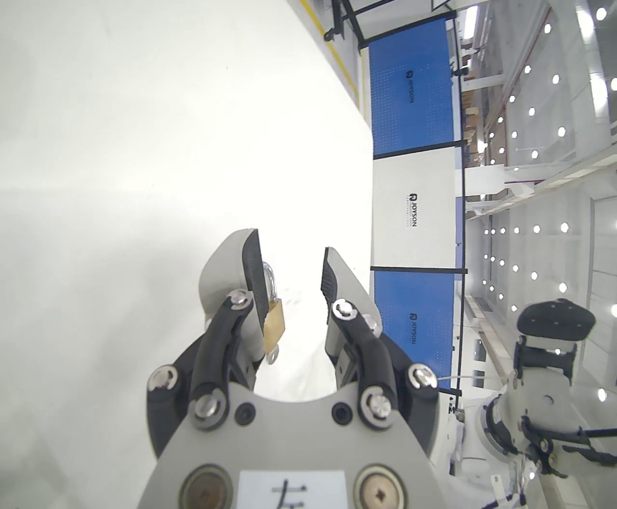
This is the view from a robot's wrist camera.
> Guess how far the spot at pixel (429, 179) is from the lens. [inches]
The depth is 100.0 inches.
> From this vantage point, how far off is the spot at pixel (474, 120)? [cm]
Somewhere near 504.8 centimeters.
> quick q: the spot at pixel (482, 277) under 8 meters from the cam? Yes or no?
yes
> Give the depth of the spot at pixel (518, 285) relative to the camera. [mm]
It's roughly 4842 millimeters from the lens.
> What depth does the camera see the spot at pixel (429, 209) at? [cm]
Looks like 258.9 centimeters.
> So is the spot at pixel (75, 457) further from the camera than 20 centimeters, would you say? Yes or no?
no
